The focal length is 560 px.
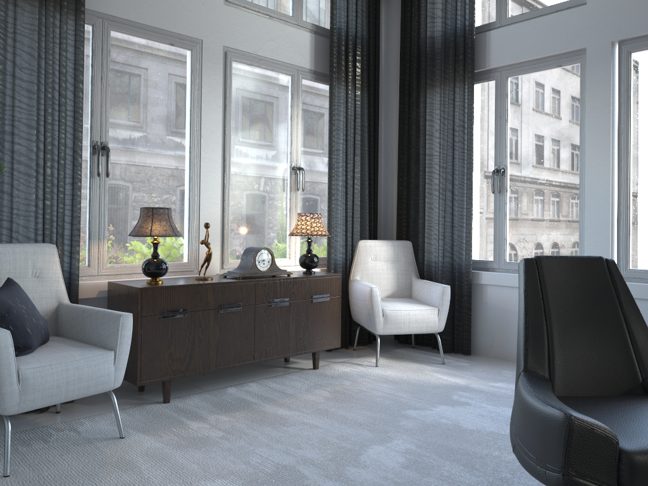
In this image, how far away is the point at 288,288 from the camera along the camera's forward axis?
3380 mm

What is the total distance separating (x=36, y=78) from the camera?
2718 mm

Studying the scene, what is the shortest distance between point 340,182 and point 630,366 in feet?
8.26

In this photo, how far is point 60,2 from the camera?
9.33 ft

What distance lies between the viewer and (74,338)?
101 inches

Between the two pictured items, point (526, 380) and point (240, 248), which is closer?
point (526, 380)

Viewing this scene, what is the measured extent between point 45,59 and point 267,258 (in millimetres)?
1573

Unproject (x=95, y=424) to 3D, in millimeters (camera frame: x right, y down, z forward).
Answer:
(-1039, 928, 2555)

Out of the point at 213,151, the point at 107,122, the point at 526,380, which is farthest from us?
the point at 213,151

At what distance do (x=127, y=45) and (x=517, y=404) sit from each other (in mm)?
2770

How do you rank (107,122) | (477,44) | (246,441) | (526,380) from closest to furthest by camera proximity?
(526,380) → (246,441) → (107,122) → (477,44)

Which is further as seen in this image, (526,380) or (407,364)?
(407,364)

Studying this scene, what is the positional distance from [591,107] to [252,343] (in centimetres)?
256

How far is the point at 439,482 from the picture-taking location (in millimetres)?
2009

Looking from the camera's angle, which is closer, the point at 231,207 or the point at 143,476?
the point at 143,476

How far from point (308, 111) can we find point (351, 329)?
1.69 m

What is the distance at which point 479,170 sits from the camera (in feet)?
13.7

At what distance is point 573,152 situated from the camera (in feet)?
12.1

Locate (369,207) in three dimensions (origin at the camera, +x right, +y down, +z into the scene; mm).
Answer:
(357, -100, 4419)

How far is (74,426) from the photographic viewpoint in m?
2.53

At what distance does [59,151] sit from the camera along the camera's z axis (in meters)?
2.82

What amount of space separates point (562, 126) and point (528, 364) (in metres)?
2.28

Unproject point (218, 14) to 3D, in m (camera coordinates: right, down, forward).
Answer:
(-0.68, -1.33, 3.61)
